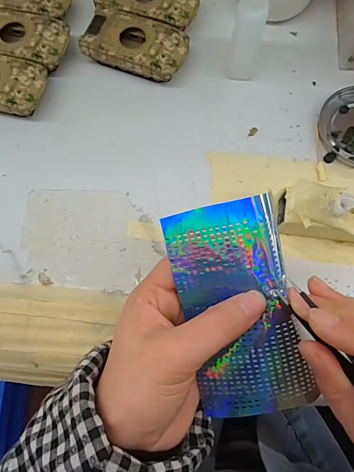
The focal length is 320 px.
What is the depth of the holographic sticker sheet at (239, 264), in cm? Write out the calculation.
Edges: (216, 204), (264, 413)
Real size: about 12.5 cm
Size in pixels = sqrt((264 - 216)^2 + (413 - 204)^2) = 214 px
Distance from the camera = focal length * real size / size in pixels = 320 * 12.5 / 214 = 18.7 cm
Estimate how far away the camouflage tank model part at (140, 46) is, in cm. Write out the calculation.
Edges: (87, 28), (184, 60)
Real size: about 9.8 cm
Size in pixels = sqrt((184 - 87)^2 + (60 - 28)^2) = 102 px
Distance from the camera = focal length * real size / size in pixels = 320 * 9.8 / 102 = 30.7 cm
